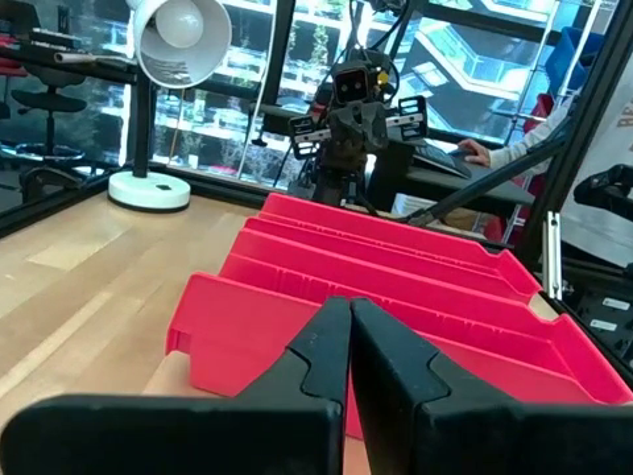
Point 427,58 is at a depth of 355.5 centimeters.
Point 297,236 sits 45.3 centimeters from the camera.
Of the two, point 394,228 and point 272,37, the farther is point 272,37.
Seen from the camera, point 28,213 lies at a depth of 51.1 centimeters.
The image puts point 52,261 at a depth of 44.0 centimeters.
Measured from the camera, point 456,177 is 124.1 centimeters away.
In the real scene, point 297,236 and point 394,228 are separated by 11.8 centimeters, point to point.
